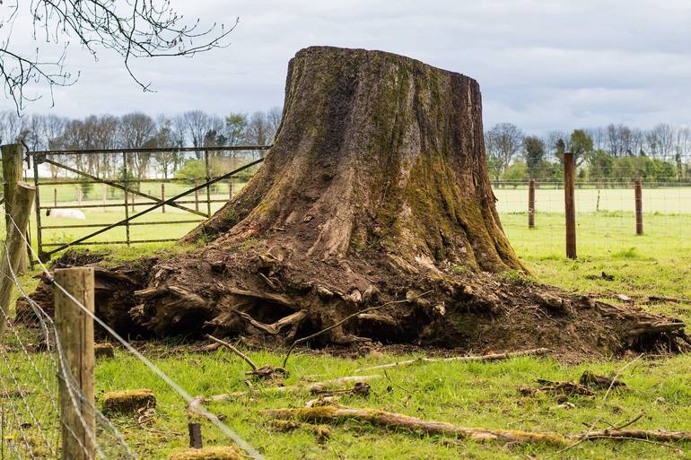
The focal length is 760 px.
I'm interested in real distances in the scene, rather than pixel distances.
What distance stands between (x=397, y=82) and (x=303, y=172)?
5.27 ft

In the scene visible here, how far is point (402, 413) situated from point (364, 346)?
184 centimetres

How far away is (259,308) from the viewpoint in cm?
746

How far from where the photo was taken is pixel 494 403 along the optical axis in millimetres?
5613

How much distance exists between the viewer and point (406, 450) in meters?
4.62

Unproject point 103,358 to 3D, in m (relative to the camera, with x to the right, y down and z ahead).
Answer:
(-2.18, 1.15, 6.82)

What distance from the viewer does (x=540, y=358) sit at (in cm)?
680

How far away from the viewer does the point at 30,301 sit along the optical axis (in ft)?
13.0

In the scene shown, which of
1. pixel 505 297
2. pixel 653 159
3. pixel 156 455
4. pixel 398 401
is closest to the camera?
pixel 156 455

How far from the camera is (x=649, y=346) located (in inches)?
291

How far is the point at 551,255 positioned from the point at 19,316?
999 cm

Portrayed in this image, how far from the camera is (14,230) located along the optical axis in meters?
5.88

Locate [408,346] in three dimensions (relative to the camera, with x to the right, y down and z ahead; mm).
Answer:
(606, 1118, 7262)

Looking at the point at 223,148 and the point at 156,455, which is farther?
the point at 223,148

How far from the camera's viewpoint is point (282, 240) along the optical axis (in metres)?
8.12

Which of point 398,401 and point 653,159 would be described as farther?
point 653,159

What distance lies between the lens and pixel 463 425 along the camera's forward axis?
5.08 m

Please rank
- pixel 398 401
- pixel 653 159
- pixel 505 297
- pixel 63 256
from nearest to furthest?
pixel 398 401 → pixel 505 297 → pixel 63 256 → pixel 653 159

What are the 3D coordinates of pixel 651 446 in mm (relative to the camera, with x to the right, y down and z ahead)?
(1923, 1361, 4770)

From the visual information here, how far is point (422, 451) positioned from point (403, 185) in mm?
4645

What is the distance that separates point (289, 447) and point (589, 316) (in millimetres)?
3932

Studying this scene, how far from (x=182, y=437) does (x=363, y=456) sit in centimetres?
121

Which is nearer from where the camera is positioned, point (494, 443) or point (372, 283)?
point (494, 443)
